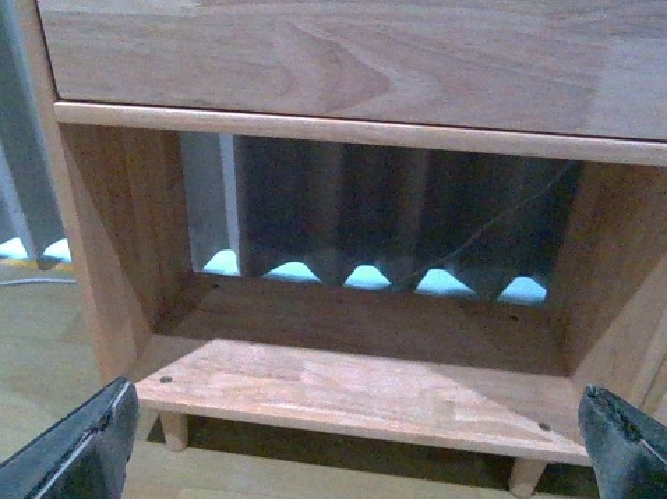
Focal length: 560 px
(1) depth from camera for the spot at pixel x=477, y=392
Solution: approximately 65.5 centimetres
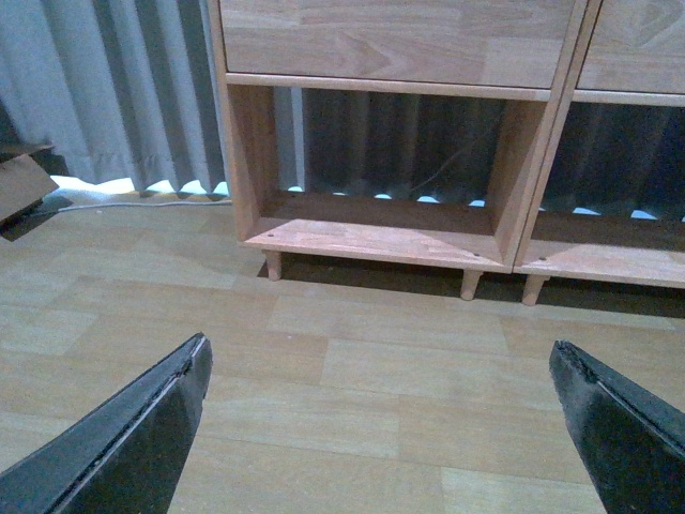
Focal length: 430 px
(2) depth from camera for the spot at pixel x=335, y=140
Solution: approximately 106.9 centimetres
